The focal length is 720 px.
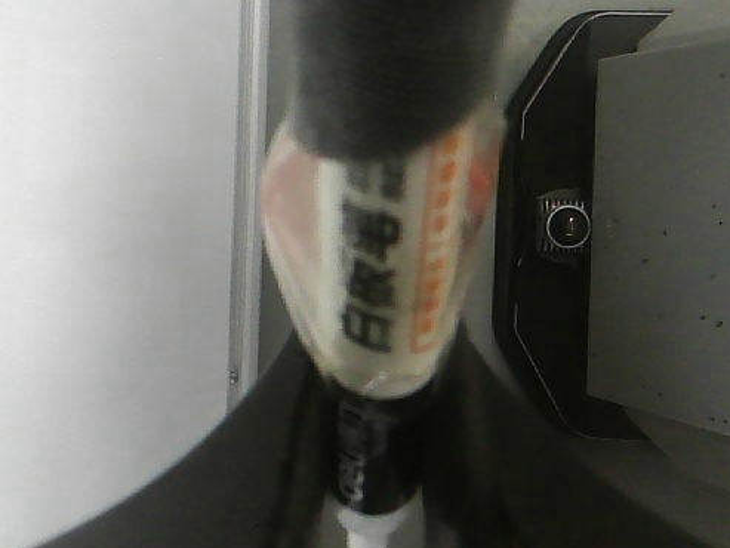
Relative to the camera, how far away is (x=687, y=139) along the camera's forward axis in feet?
2.069

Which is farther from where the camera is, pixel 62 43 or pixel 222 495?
pixel 62 43

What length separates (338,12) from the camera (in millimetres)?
79

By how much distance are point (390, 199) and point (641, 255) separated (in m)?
0.679

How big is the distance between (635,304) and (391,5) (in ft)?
2.291

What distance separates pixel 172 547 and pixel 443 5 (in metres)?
0.059

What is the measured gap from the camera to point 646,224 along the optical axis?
69.9cm

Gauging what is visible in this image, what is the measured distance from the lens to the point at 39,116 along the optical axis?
0.270 metres

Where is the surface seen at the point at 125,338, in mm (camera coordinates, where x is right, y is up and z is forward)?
(-100, -27, 311)

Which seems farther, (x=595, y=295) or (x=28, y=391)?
(x=595, y=295)

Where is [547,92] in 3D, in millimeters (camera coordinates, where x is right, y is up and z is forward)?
(229, 228, 895)

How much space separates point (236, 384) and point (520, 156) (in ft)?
2.118

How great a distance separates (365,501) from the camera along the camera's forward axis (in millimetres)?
114

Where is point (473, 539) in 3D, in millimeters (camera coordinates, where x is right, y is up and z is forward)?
(12, -29, 82)

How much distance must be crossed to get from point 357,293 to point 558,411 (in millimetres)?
862

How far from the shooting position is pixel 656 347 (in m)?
0.682

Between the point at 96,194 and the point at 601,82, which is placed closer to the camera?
the point at 96,194

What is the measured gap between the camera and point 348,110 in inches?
3.15

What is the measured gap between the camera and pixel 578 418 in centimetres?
88.8

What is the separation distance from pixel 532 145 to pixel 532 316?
214 mm

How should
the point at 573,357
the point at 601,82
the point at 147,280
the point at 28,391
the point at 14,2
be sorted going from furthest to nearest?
the point at 573,357, the point at 601,82, the point at 147,280, the point at 28,391, the point at 14,2

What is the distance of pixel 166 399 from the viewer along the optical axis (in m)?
0.332

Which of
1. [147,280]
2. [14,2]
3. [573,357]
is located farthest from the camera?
[573,357]
